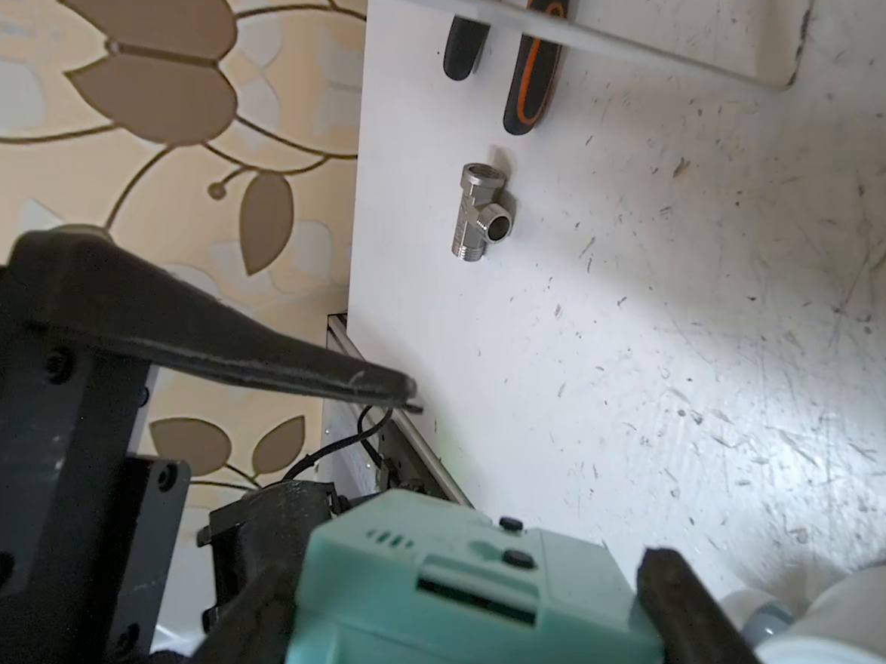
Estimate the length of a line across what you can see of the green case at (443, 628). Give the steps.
Actual size ~ 5.1 cm
Edges: (294, 628), (653, 628)
Size in pixels = 653 - 294 = 359 px
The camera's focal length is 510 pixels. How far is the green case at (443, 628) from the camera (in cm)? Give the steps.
Distance = focal length * actual size / size in pixels = 510 * 5.1 / 359 = 7.2 cm
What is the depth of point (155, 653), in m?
0.14
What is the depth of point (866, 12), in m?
0.14
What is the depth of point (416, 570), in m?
0.07
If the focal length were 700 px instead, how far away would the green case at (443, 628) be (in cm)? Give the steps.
Distance = focal length * actual size / size in pixels = 700 * 5.1 / 359 = 9.9 cm
